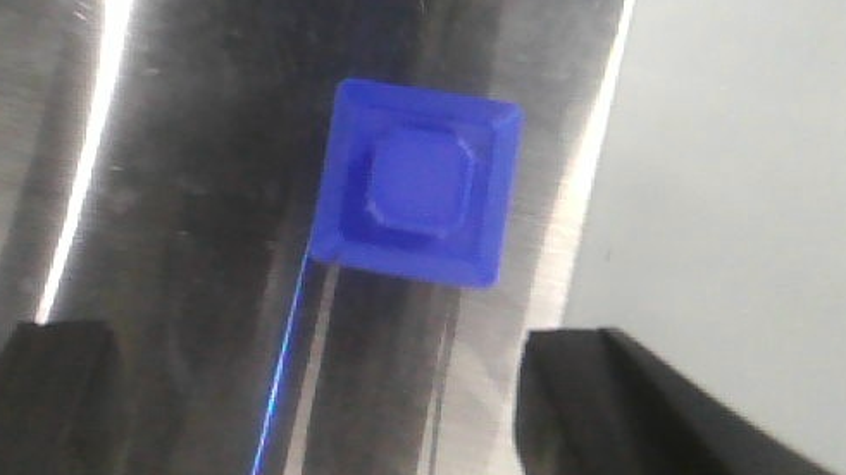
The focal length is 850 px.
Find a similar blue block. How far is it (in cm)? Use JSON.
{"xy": [419, 159], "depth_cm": 19.5}
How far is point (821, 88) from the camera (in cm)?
99.1
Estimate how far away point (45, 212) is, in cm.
27.2
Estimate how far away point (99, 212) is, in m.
0.272
